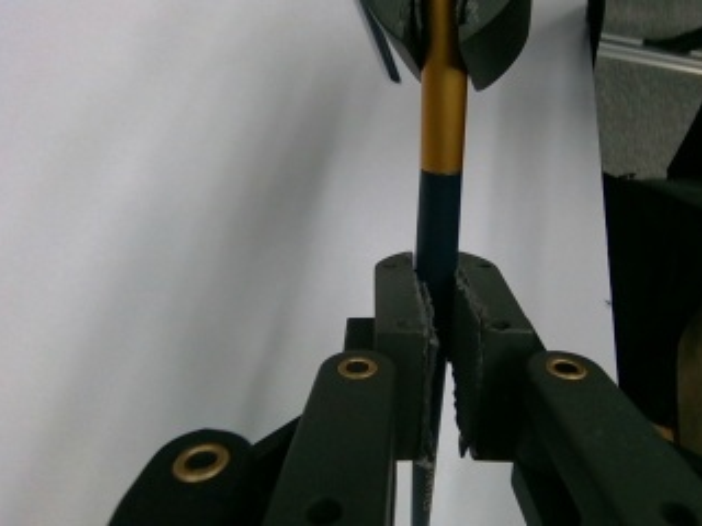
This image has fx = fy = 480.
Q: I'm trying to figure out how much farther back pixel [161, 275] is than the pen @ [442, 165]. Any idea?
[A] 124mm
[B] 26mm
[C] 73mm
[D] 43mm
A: [A]
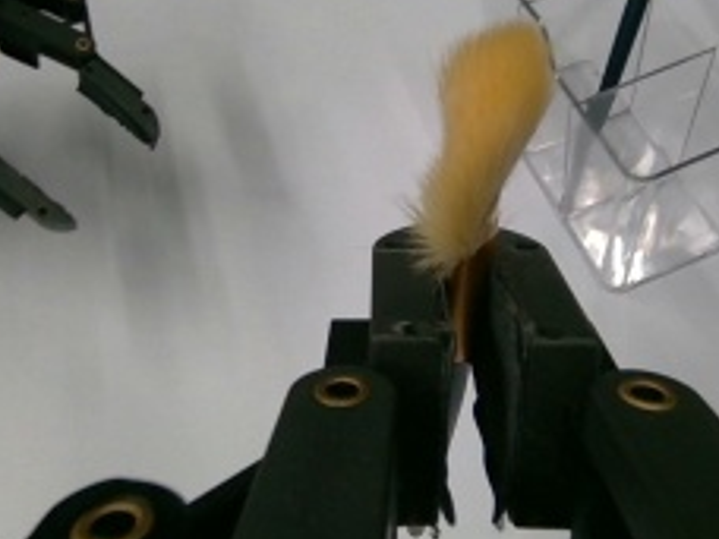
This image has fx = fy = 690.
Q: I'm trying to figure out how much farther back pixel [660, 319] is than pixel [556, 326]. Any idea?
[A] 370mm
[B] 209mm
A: [B]
